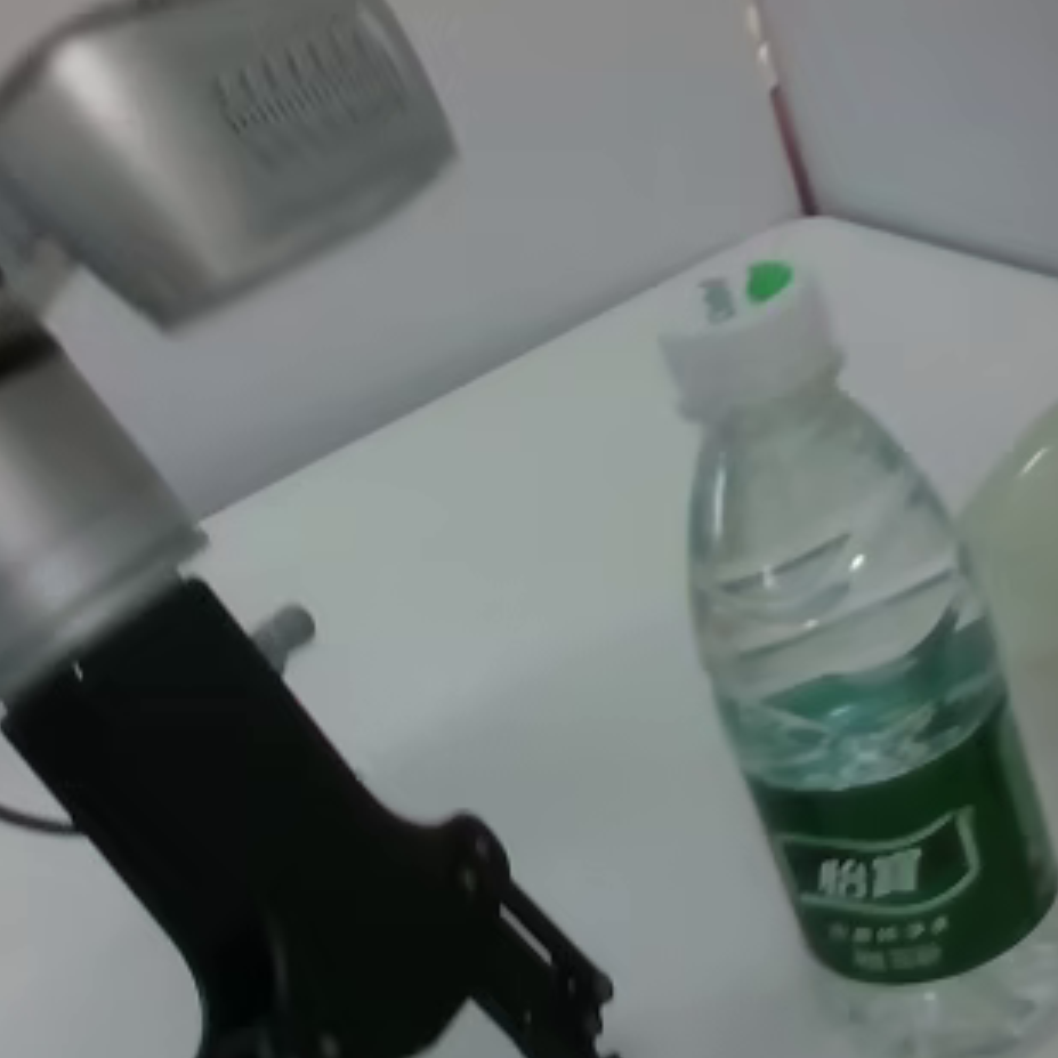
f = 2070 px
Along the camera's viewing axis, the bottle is 40.5 centimetres out.
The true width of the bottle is 5.6 centimetres.
